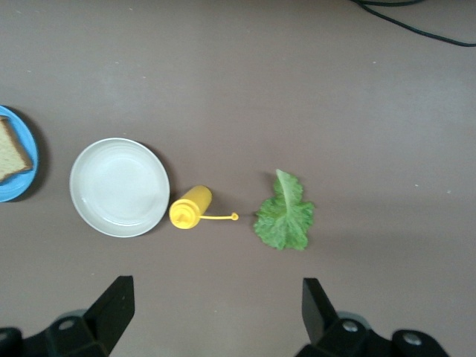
> From the camera's viewpoint, should the lettuce leaf be moved left or right to close the sideways gap to the yellow squeeze bottle located at (187, 210)?
left
> Counting pixel columns from the left edge, does the yellow squeeze bottle located at (187, 210) sit in a lower-numbered column than the lettuce leaf?
yes
